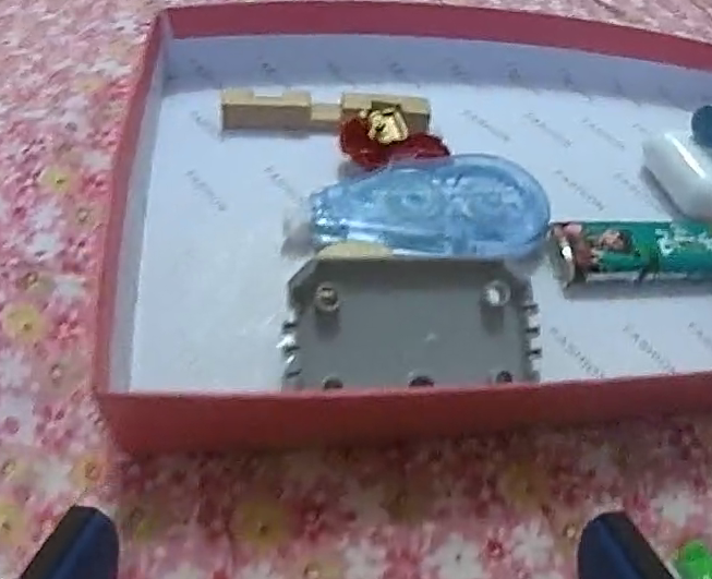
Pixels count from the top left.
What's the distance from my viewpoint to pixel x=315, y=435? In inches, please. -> 6.2 inches.
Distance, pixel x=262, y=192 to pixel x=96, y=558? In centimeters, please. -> 14.3 centimeters.
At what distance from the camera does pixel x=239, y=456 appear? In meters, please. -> 0.163 meters.
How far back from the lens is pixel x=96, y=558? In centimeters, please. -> 9.8 centimeters.
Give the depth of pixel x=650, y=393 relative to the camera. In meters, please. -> 0.159 meters.
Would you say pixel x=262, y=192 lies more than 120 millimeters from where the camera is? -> Yes.
